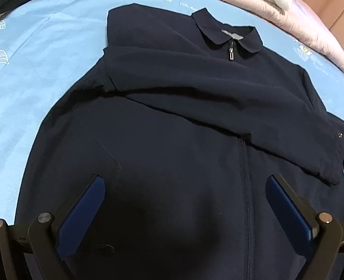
Q1. Point <308, 166>: less than 44 cm from camera?
A1. yes

Q2. The navy zip-front jacket at <187, 141>: less than 10 cm from camera?
A2. no

Q3. Point <230, 38>: less than 10 cm from camera?
A3. no

Q4. The pale pink quilt at <279, 17>: less than 83 cm from camera?
A4. yes

Q5. Point <303, 232>: less than 3 cm from camera?
A5. no

